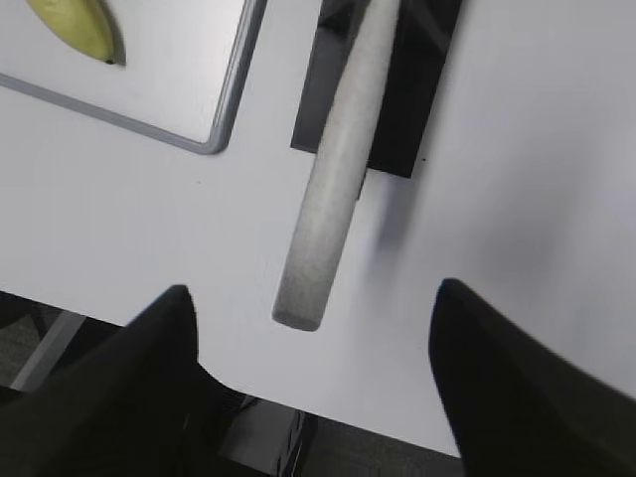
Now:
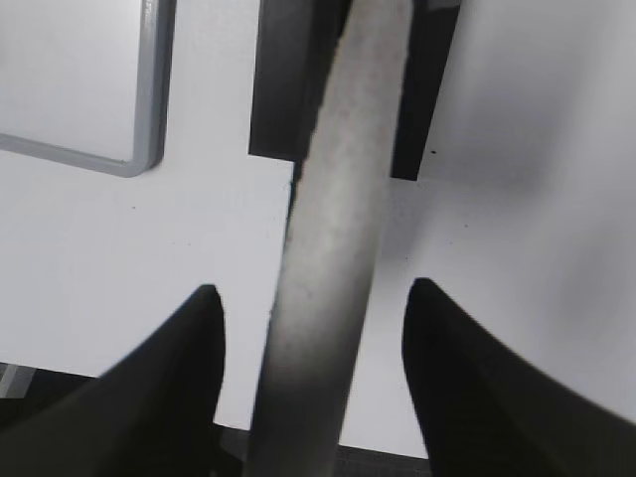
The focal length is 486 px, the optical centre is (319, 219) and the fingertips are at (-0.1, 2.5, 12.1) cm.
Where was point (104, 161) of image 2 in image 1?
[187, 141]
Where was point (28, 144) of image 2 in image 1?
[136, 122]
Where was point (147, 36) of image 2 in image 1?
[233, 64]
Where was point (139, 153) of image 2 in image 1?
[213, 138]
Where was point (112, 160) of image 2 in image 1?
[193, 141]
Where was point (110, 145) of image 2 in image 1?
[194, 130]
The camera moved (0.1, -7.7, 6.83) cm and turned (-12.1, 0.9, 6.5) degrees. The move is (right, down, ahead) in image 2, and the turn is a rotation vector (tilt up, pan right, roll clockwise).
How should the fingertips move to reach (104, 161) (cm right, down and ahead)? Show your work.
Same point in image 1: (187, 141)
Lens distortion: small
With the camera's turn undone = (187, 141) rotated by (12.1, -0.9, -6.5) degrees = (157, 47)
Shift in y = 47 - 161 = -114 px
Pixels from centre = 47 - 219 = -172 px
Depth = (focal length × move down - pixels from centre × move ahead) / shift = (486 × (-7.7) - (-172) × 6.83) / (-114) = (-3742.2 - (-1174.76)) / (-114) = -2567.44 / (-114) = 22.5 cm
Right of the camera = (x - centre x) × depth / focal length = (104 - 319) × 22.5 / 486 = -10.0 cm
Down from the camera = (y - centre y) × depth / focal length = (161 - 219) × 22.5 / 486 = -2.7 cm
Offset = (right, down, depth) - fingertips = (-10.0, -2.7, 22.5) - (-0.1, 2.5, 12.1) = (-9.9, -5.2, 10.4) cm
Between the fingers? no
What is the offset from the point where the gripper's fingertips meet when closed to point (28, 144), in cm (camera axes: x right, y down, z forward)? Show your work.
Same point in image 1: (136, 122)
Lens distortion: small
With the camera's turn undone = (136, 122) rotated by (12.1, -0.9, -6.5) degrees = (99, 32)
Shift in y = 32 - 144 = -112 px
Pixels from centre = 32 - 219 = -187 px
Depth = (focal length × move down - pixels from centre × move ahead) / shift = (486 × (-7.7) - (-187) × 6.83) / (-112) = (-3742.2 - (-1277.21)) / (-112) = -2464.99 / (-112) = 22.0 cm
Right of the camera ≈ -13.0 cm
Down from the camera ≈ -3.4 cm
Offset = (right, down, depth) - fingertips = (-13.0, -3.4, 22.0) - (-0.1, 2.5, 12.1) = (-12.9, -5.9, 9.9) cm
Between the fingers? no
